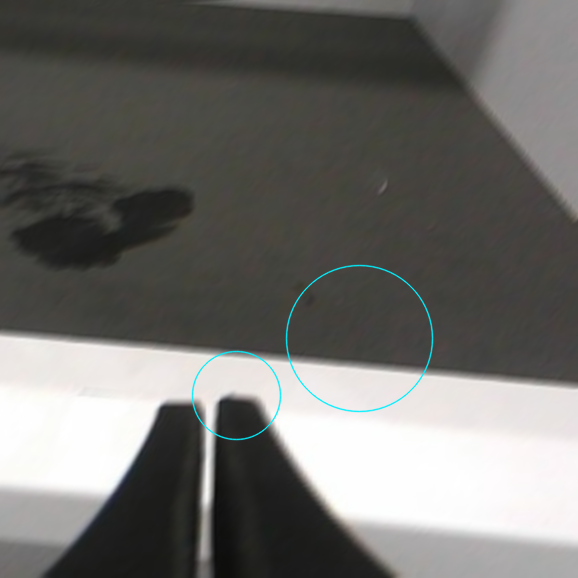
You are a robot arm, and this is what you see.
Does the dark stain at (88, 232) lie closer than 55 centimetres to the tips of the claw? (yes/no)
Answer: yes
